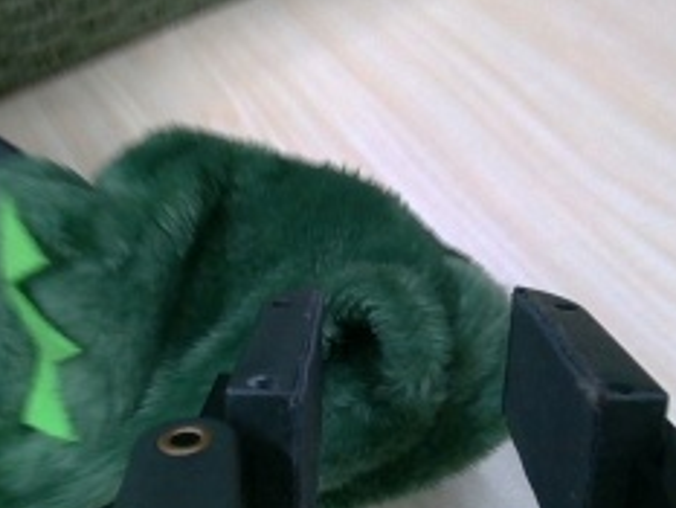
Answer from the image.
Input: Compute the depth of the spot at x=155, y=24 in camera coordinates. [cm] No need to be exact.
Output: The spot at x=155, y=24 sits about 33cm away.
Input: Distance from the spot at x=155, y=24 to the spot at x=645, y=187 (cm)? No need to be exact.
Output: ~25cm
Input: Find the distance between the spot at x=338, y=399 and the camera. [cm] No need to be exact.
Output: Roughly 13cm.
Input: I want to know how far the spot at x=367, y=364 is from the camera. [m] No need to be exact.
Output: Maybe 0.13m.
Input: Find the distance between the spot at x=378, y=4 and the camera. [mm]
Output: It's roughly 335mm from the lens.
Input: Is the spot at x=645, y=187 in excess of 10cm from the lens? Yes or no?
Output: yes
